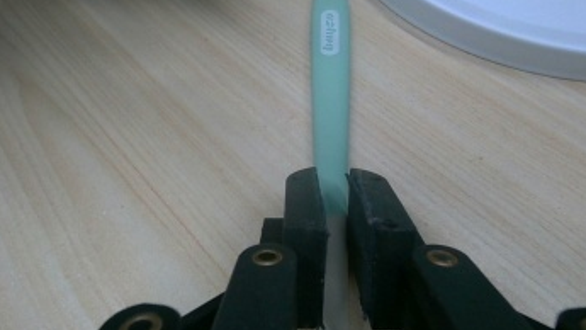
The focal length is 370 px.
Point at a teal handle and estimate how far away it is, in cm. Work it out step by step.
Position in the image: (330, 11)
Edges: (313, 98), (349, 98)
Size in the image = 349 - 313 = 36 px
True size: about 1.3 cm
Depth = focal length * true size / size in the image = 370 * 1.3 / 36 = 13.4 cm
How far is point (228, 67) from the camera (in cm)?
14.5
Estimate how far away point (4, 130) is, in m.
0.136
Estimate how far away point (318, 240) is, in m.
0.071
